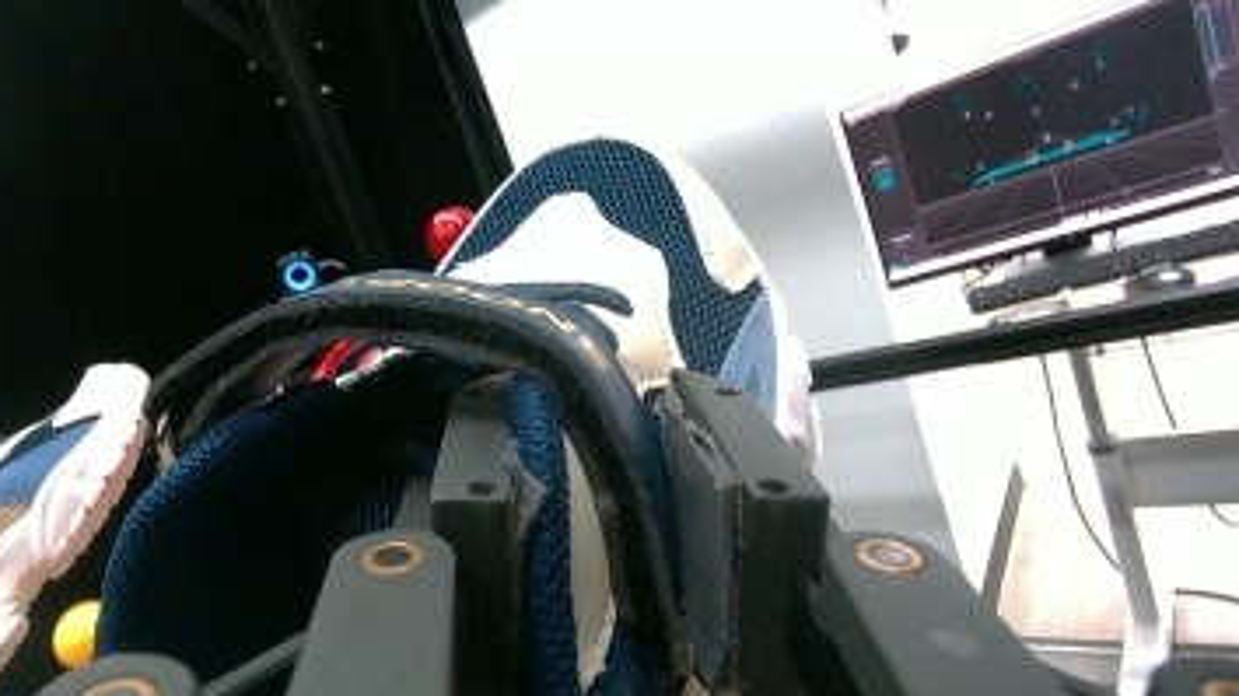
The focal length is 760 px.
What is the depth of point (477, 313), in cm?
9.2
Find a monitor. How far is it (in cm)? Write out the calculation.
Location: (1097, 131)
Edge pixels: (1050, 34), (1108, 228)
Span in the image = √((1108 − 1050)² + (228 − 34)²) = 202 px
True span ≈ 35.1 cm
Depth = focal length × true span / span in the image = 760 × 35.1 / 202 = 132.1 cm
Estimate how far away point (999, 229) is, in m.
1.401
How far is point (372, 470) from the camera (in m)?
0.135
